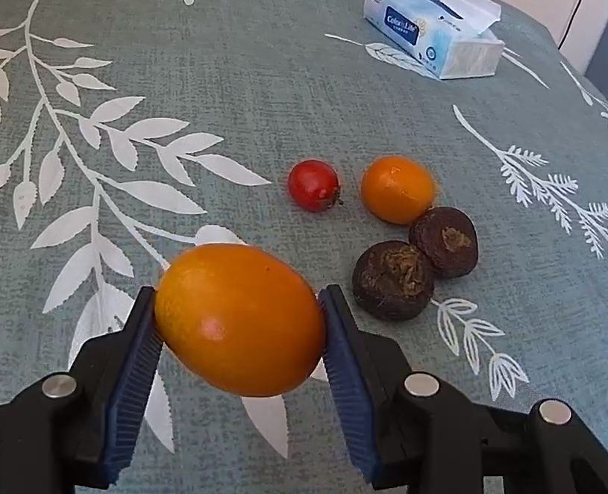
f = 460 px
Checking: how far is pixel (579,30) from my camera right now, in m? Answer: 1.343 m
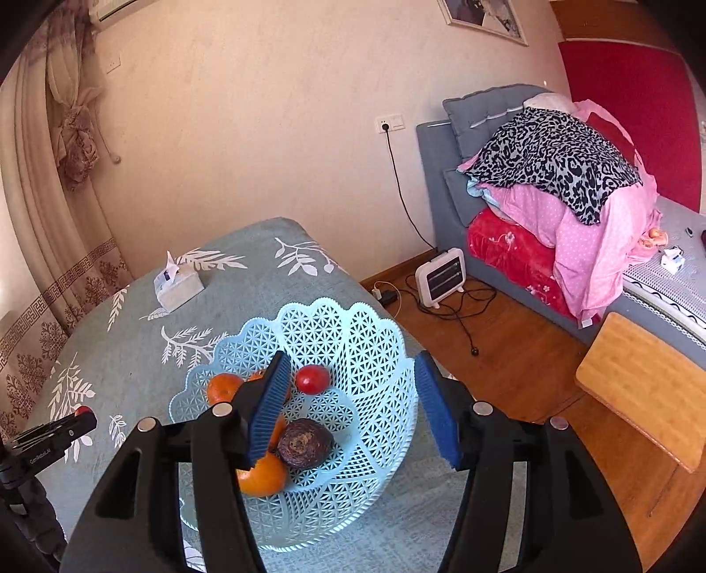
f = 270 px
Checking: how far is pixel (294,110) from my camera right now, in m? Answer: 1.110 m
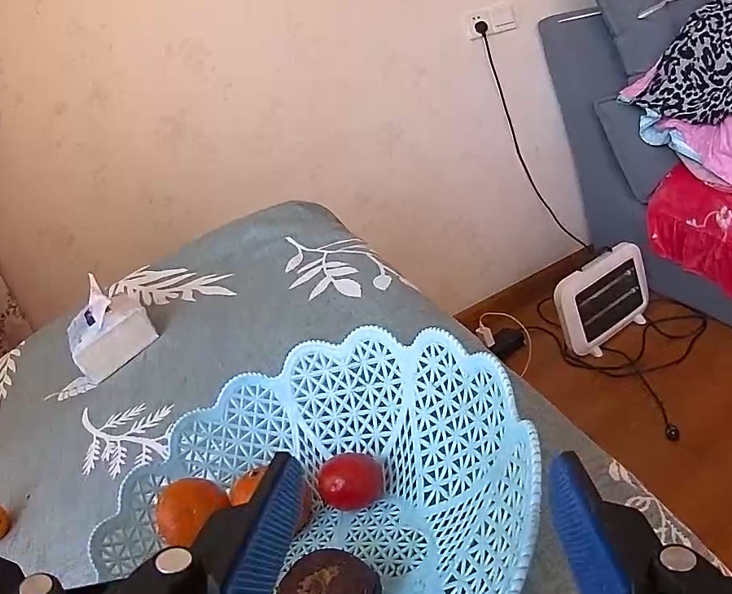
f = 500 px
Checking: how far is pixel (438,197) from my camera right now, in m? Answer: 1.500 m
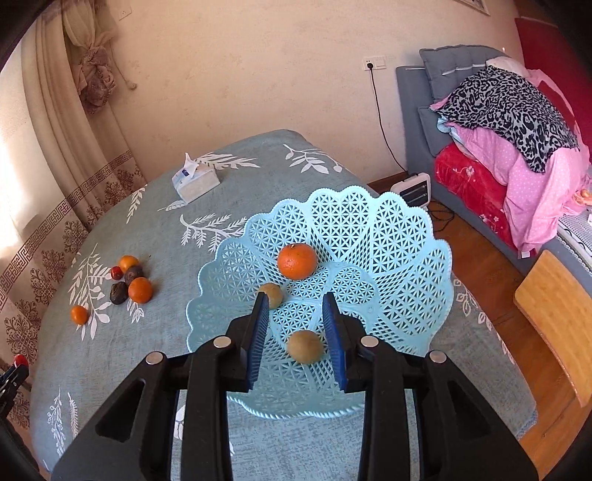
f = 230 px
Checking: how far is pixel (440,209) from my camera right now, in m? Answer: 1.272 m
